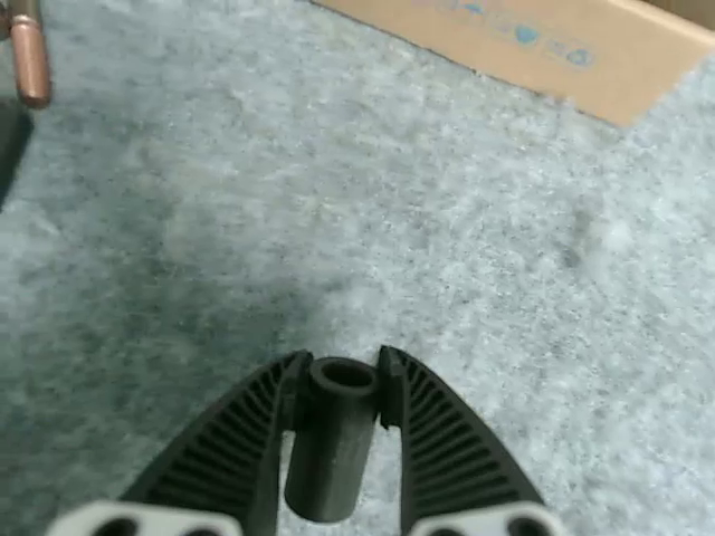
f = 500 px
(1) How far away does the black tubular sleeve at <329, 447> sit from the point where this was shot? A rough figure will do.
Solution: ~5 in
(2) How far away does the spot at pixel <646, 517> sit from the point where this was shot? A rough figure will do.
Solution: ~7 in
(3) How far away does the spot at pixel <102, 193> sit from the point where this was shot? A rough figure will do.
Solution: ~6 in
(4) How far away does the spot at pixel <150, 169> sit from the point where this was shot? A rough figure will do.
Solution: ~7 in
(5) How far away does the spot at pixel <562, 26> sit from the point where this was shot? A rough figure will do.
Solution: ~7 in
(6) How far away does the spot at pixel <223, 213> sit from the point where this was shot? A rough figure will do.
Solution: ~7 in
